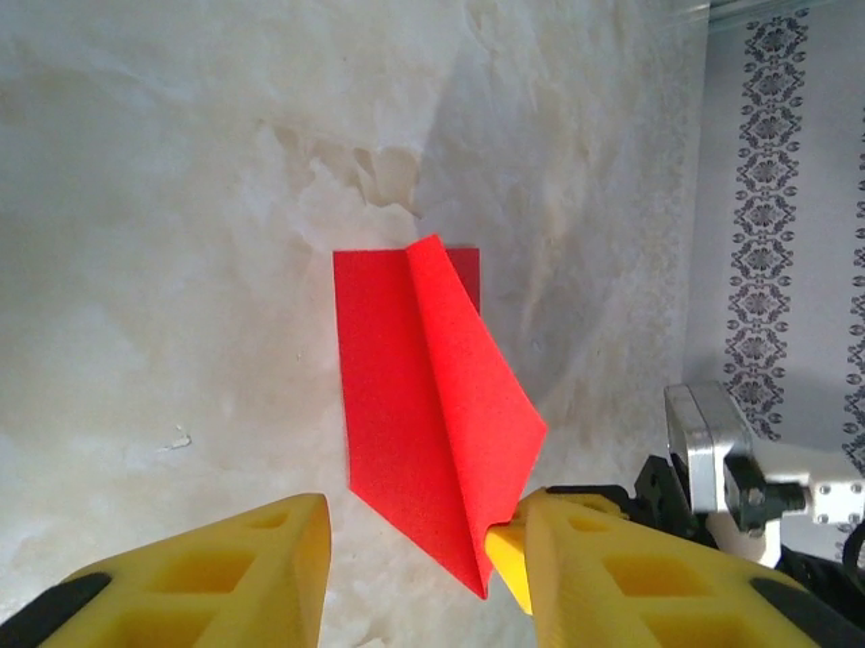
Width-wise, the red paper near (446, 431) comes in at three inches.
